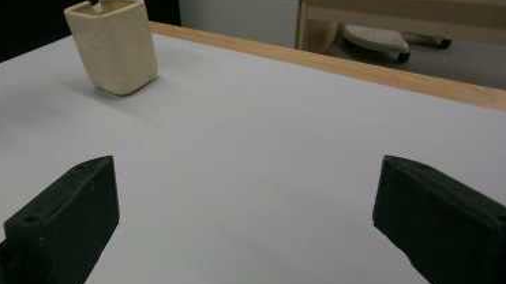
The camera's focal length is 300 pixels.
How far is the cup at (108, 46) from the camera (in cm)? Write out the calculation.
Actual span: about 9.3 cm
Opposite edges: (81, 56), (150, 33)
Span in pixels = sqrt((150 - 81)^2 + (56 - 33)^2) = 73 px
Distance = focal length * actual span / span in pixels = 300 * 9.3 / 73 = 38.2 cm
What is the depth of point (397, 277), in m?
0.197
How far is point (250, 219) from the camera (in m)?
0.241
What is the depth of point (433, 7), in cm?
113.7
